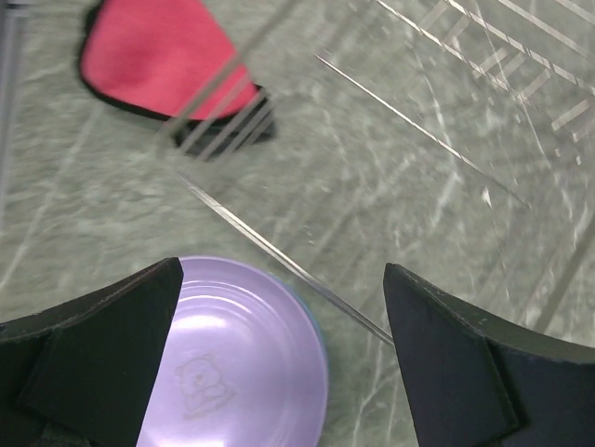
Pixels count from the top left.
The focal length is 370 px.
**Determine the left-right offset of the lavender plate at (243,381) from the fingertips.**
37 mm left, more or less.

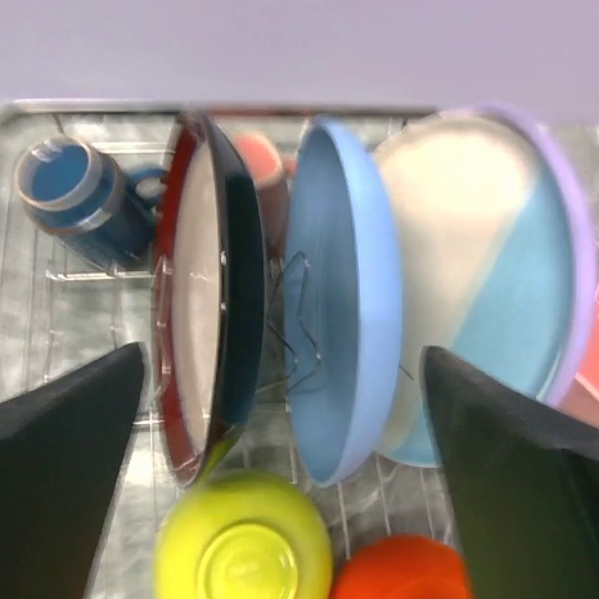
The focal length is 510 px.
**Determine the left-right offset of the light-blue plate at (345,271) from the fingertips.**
31 mm right, more or less.

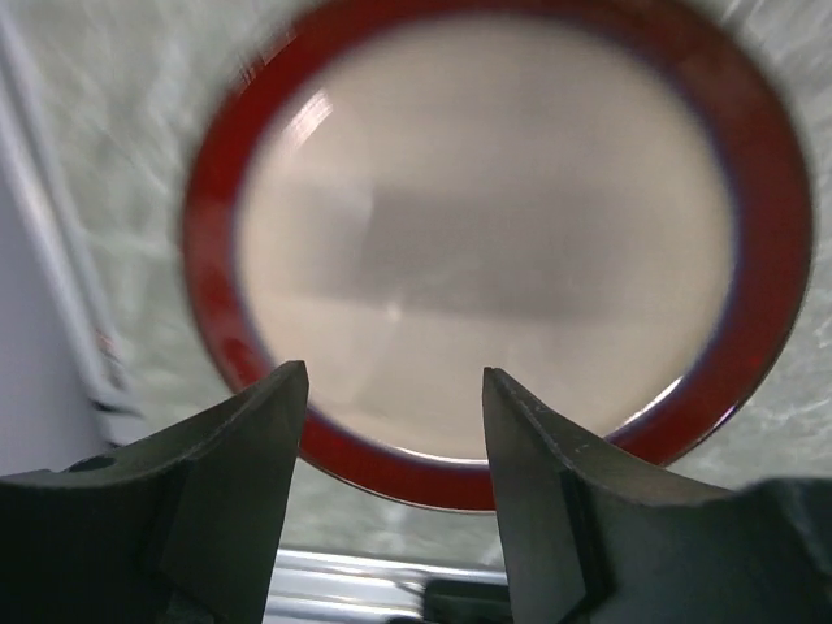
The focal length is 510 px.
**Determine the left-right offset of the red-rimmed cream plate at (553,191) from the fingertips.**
52 mm right, more or less.

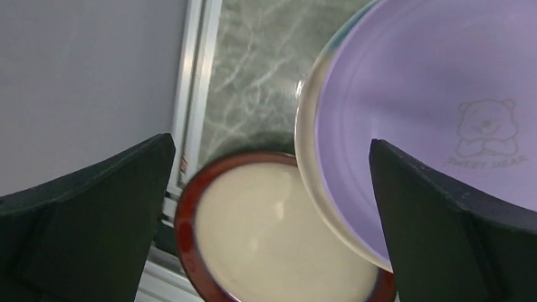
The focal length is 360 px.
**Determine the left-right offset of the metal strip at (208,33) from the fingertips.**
59 mm left, more or less.

